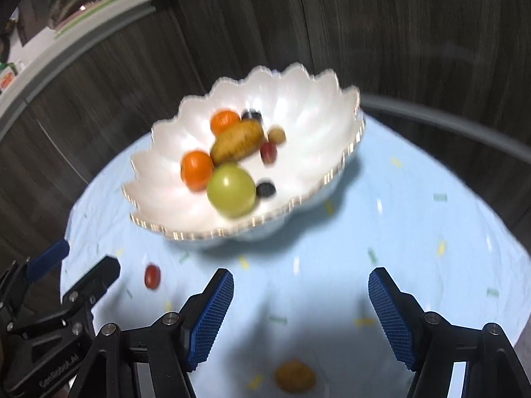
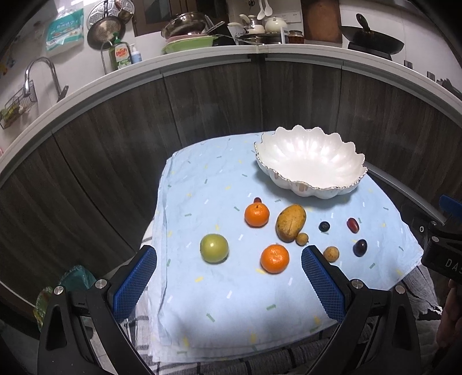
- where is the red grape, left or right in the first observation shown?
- Left
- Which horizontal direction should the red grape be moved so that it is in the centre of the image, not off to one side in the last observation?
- Left
